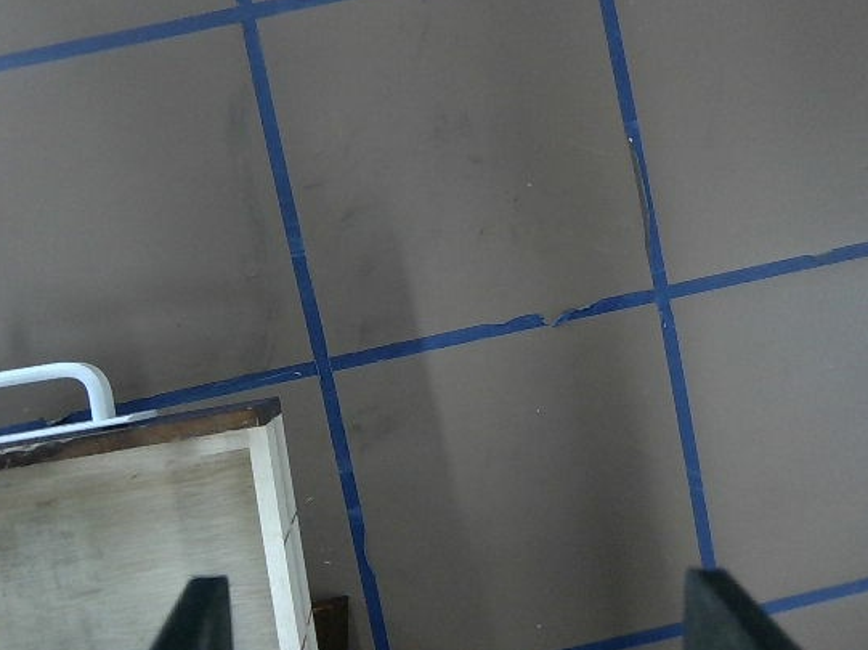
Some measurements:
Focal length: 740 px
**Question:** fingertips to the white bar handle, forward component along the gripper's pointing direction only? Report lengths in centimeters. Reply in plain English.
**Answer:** 19.8 centimetres along the approach axis.

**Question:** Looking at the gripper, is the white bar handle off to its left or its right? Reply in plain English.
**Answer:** Left, no doubt.

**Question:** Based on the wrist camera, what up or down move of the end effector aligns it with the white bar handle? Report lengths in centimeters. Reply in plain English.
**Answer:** Jog 0.4 centimetres up.

